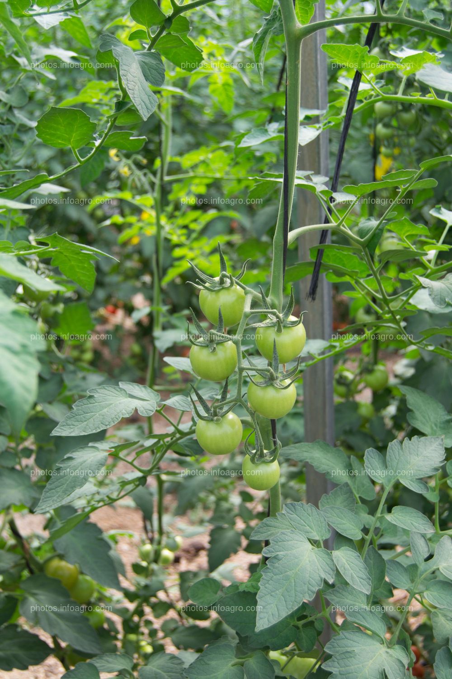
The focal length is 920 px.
- Let me know whether the tomato cluster located at (225,362) is farther from the camera than 62 centimeters.
- yep
- depth of the black string located at (284,193)
- approx. 97.0 centimeters
- How far away from the viewer does the large green leaf located at (106,408) sit?
- approx. 95.9 centimeters
- What's the distance from my viewpoint to the tomato calyx located at (220,279)?
- approx. 93.3 centimeters
- How long would a straight line from the black string located at (284,193) to the large green leaf located at (106,408) be?
- approx. 29.2 centimeters
